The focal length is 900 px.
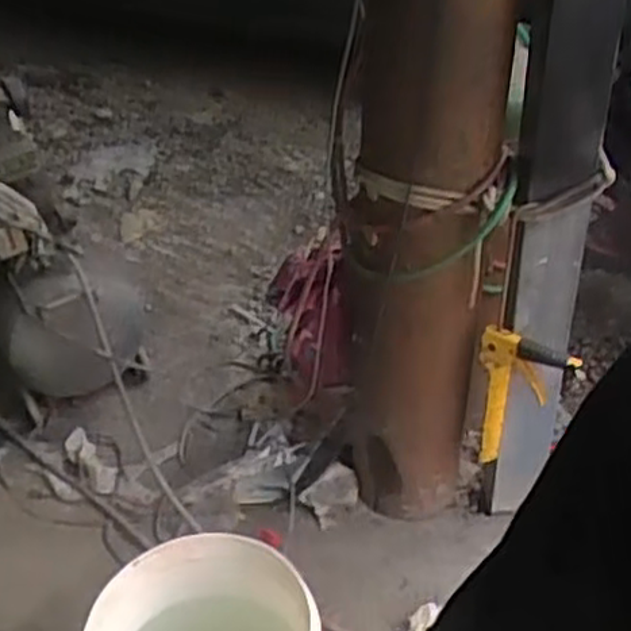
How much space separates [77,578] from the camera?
1755 mm

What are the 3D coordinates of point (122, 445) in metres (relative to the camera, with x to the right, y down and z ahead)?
(-0.422, 0.285, 2.029)

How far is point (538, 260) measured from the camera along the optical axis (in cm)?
143.2

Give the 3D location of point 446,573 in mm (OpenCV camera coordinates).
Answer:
(242, 475, 1654)

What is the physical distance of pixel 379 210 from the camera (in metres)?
1.379

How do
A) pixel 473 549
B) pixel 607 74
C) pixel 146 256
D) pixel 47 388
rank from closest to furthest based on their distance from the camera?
pixel 607 74, pixel 473 549, pixel 47 388, pixel 146 256

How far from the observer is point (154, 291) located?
8.429ft

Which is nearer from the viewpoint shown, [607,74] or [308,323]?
[607,74]

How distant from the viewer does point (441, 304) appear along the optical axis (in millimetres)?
1461

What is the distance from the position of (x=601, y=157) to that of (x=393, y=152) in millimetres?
326

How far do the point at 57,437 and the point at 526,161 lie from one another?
4.118 ft

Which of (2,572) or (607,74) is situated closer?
(607,74)

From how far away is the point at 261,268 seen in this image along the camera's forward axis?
8.753 ft

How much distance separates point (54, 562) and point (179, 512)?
24.7 centimetres

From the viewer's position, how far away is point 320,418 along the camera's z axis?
1.999 meters

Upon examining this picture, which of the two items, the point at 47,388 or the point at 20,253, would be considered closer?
the point at 20,253

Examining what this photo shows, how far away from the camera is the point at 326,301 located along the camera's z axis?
5.639 ft

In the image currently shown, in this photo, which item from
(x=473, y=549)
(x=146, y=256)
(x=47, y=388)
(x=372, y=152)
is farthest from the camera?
(x=146, y=256)

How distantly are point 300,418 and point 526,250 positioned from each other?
0.745 metres

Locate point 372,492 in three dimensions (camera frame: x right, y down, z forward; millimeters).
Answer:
(113, 348, 1775)

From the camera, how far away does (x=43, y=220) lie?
186.2cm

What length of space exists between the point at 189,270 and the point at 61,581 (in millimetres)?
1109

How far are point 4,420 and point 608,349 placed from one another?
1.514m
